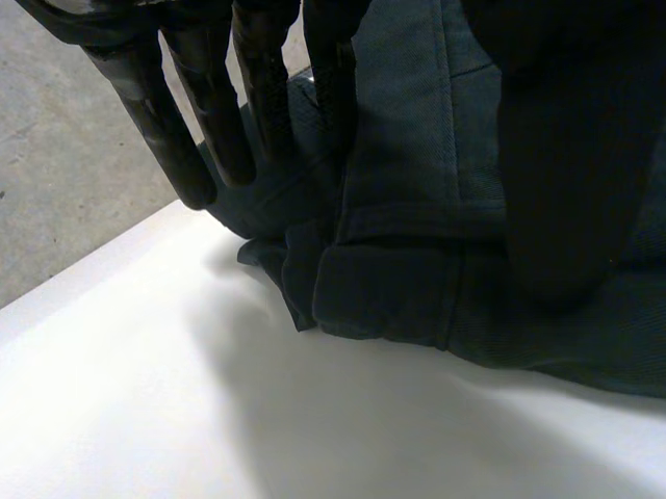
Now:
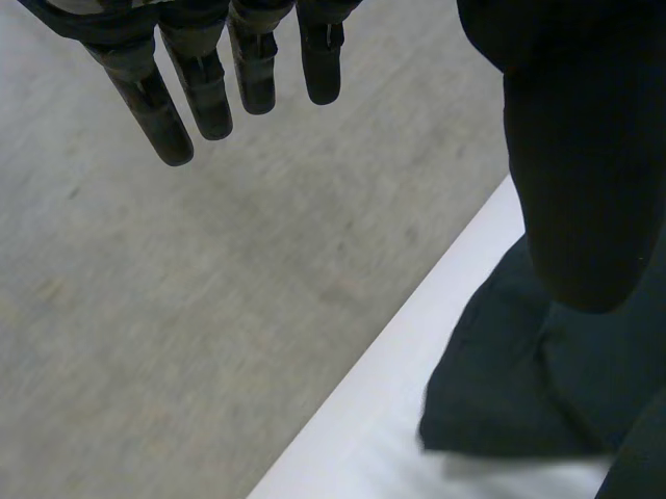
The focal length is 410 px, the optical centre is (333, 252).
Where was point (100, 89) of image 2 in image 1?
out of view
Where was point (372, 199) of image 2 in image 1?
out of view
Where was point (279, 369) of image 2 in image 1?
[86, 158]
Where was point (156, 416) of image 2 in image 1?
out of view
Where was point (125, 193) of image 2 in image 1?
out of view
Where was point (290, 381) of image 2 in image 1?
[100, 179]
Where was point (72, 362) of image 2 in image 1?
out of view
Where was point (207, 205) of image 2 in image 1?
out of view
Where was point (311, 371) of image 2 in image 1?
[134, 177]
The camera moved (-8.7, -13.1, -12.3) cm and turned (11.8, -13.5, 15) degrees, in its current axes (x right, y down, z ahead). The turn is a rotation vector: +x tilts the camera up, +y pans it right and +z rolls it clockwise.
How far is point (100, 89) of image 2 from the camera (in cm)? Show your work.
Same point in image 1: out of view, so can't triangulate
Depth ≈ 58.9 cm
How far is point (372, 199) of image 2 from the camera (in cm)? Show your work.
Same point in image 1: out of view, so can't triangulate
Depth ≈ 73.4 cm
